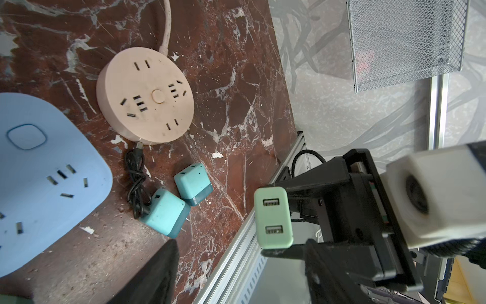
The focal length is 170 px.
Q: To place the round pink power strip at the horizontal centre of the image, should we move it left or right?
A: Right.
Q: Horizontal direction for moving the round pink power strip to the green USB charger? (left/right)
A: Right.
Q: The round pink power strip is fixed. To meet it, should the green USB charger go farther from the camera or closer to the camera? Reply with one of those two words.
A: Farther.
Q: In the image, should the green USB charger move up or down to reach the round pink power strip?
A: Up.
